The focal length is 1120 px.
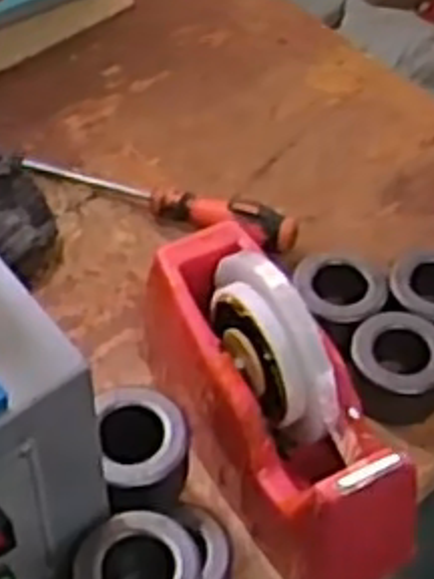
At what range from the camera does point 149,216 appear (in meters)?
0.789

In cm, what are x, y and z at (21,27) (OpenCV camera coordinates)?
(-16.4, -21.9, 92.4)

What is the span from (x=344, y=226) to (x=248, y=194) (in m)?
0.074

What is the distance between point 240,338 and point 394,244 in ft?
0.668

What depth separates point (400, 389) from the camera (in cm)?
67.5

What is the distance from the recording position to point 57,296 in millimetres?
751

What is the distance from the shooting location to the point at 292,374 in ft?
1.948

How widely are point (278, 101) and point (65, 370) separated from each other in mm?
442

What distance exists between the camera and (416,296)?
70.8 centimetres

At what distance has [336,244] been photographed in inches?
30.65

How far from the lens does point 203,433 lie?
0.649m

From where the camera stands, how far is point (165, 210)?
789 millimetres

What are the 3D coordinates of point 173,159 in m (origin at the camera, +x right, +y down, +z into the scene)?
(-0.032, -0.096, 0.829)

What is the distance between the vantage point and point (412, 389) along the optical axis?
0.676m

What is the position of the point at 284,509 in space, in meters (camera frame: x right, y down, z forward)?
(0.035, 0.112, 0.591)
